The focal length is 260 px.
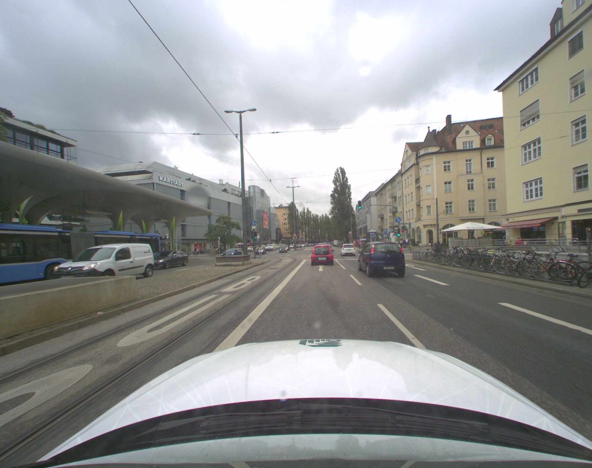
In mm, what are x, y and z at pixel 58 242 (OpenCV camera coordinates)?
(-15349, 599, 18055)

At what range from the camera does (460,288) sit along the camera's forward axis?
7883 mm

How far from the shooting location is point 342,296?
7.12m

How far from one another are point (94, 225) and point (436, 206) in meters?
79.8

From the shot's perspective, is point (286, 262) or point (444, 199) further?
point (444, 199)

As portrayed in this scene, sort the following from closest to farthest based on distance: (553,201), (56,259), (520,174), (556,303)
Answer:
(556,303), (56,259), (553,201), (520,174)

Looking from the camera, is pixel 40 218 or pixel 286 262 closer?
pixel 286 262

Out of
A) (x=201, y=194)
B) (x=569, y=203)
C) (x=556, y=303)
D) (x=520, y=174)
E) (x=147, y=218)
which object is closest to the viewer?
(x=556, y=303)

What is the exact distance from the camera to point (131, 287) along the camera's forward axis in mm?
7268

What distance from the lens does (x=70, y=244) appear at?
53.4ft

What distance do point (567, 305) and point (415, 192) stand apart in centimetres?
5225

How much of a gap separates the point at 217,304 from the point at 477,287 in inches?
322

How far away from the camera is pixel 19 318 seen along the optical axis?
4.69 metres

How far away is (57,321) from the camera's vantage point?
5296mm

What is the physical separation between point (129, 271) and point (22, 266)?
18.5ft

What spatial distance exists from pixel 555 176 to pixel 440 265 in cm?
1601

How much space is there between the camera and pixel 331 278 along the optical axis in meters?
11.0

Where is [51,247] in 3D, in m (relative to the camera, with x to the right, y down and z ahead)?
(-15.51, 0.88, 17.76)

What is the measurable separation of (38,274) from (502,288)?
2091 cm

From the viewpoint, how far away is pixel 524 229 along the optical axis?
23892 mm

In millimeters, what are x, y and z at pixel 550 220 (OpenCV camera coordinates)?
(22571, -1210, 20897)

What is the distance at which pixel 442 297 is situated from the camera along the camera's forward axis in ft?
22.0

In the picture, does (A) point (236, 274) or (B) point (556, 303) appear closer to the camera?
(B) point (556, 303)
